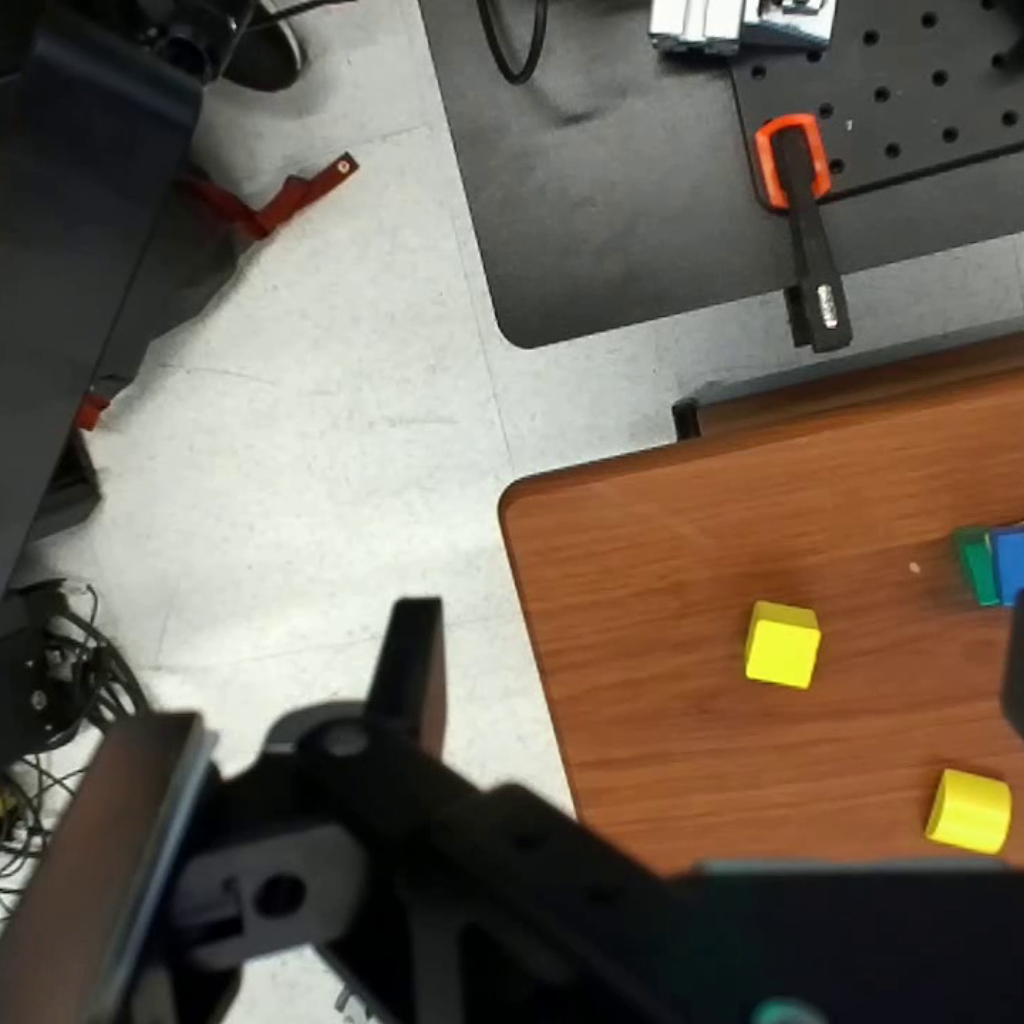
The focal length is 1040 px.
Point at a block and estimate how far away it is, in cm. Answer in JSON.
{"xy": [787, 630], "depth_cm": 49.1}
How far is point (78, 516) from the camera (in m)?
1.523
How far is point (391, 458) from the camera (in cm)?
142.7
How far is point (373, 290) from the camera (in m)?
1.370
